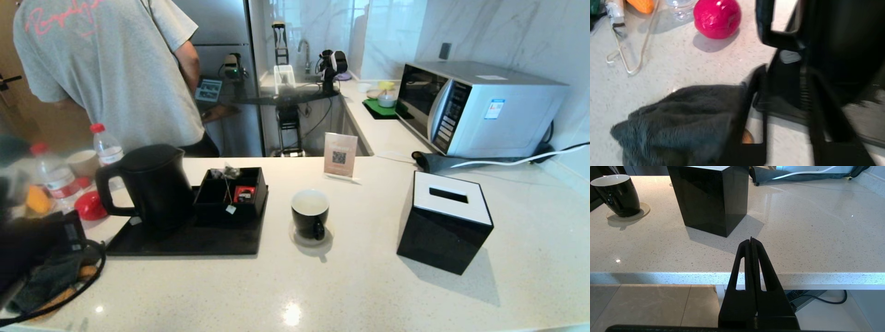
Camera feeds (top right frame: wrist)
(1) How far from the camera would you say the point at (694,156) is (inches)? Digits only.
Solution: 11.9
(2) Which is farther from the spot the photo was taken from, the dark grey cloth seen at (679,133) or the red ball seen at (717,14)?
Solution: red ball
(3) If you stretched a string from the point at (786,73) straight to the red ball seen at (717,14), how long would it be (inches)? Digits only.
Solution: 5.6
